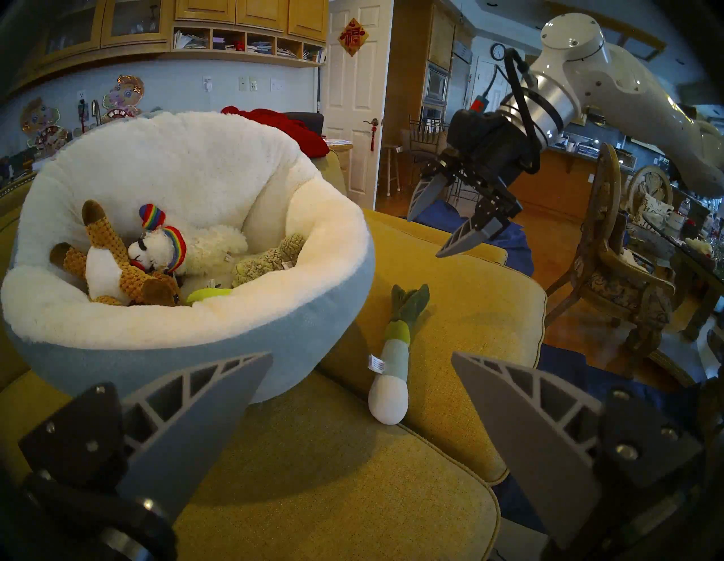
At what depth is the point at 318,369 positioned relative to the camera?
449mm

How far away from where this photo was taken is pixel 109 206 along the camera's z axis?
0.936 ft

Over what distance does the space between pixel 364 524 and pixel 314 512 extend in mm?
50

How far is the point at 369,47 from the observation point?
2.125m

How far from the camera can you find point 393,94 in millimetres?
3276

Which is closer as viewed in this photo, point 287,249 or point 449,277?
point 287,249

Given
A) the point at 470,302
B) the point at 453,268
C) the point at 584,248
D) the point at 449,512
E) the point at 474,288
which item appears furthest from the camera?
the point at 584,248

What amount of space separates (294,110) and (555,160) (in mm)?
3168

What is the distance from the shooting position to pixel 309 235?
414mm

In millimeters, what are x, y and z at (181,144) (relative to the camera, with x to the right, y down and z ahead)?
(-246, -187, 336)

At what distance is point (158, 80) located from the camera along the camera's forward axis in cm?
143.7

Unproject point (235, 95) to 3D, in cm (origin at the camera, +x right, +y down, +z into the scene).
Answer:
(-98.8, -145.5, 193.1)

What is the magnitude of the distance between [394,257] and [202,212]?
1.453ft

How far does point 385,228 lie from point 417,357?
513 mm

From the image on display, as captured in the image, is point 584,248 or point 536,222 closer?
point 584,248

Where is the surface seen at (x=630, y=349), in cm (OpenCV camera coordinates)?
(161.5, 41.0, 136.4)

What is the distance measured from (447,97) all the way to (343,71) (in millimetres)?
2085

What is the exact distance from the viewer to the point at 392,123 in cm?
341.5

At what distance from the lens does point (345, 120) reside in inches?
100.85

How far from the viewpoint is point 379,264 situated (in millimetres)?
652

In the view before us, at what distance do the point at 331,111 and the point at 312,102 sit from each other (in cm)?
21.9

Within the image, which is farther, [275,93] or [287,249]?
[275,93]

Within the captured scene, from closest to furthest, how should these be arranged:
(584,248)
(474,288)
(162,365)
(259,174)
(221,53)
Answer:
(162,365)
(259,174)
(474,288)
(584,248)
(221,53)
